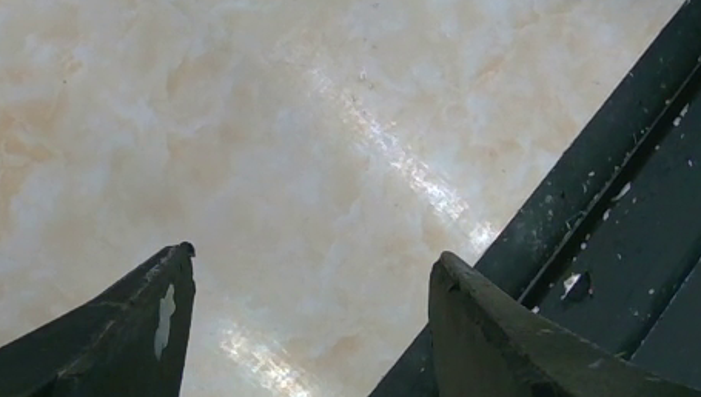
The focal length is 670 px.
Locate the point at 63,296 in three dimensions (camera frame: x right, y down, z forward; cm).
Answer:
(-13.1, 4.5, 29.6)

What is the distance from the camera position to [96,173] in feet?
0.996

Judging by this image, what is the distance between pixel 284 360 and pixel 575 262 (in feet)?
0.564

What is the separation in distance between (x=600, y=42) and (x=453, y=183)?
129mm

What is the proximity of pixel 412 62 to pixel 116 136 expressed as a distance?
0.520 ft

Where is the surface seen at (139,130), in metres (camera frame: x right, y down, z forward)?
(-0.101, -0.033, 0.311)

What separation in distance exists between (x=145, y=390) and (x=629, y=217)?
0.346 meters

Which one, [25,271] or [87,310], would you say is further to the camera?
[25,271]

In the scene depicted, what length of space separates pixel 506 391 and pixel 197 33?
0.898ft

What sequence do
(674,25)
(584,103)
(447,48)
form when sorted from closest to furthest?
(447,48) < (584,103) < (674,25)

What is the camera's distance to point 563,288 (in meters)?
0.376

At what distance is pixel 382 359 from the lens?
34.3 cm

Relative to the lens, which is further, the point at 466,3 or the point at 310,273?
the point at 466,3

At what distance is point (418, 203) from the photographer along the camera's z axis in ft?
1.164

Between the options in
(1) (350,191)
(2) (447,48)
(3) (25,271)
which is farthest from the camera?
(2) (447,48)

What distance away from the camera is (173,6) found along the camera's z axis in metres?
0.320

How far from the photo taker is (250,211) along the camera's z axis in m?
0.326

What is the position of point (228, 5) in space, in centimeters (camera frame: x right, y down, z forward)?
(-6.2, -9.7, 32.9)

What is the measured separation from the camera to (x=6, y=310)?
0.288 metres

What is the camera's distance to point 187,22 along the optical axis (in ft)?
1.055

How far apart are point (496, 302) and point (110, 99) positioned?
247mm

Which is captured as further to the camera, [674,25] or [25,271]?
[674,25]

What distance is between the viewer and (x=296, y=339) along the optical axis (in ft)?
1.081
